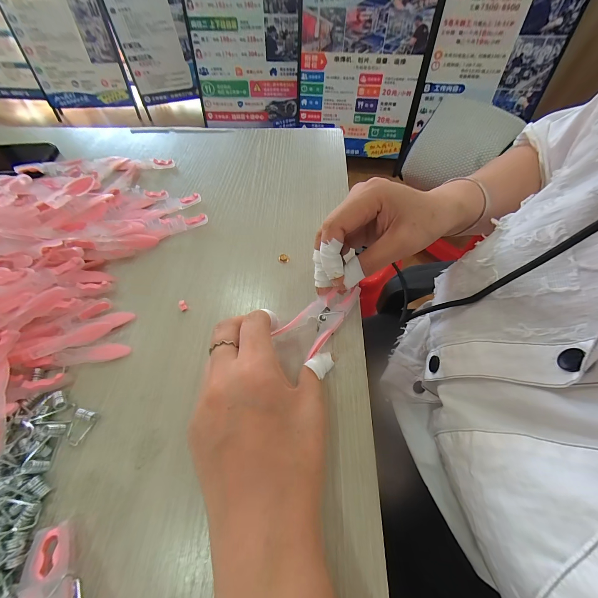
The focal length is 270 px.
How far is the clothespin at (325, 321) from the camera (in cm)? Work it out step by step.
Endpoints: (281, 343), (357, 287)
Actual span: about 7.8 cm
Apparent span = sqrt((357 - 281)^2 + (343 - 287)^2) = 94 px
Distance from the camera = focal length * actual span / apparent span = 270 * 7.8 / 94 = 22.4 cm
